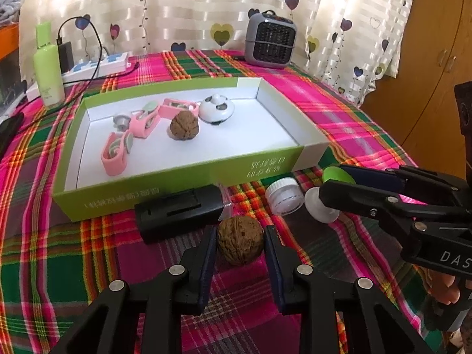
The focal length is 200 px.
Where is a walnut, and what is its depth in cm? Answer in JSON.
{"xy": [240, 234], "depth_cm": 11.0}
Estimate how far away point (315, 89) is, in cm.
38.2
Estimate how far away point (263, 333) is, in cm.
9.9
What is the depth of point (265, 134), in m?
0.228
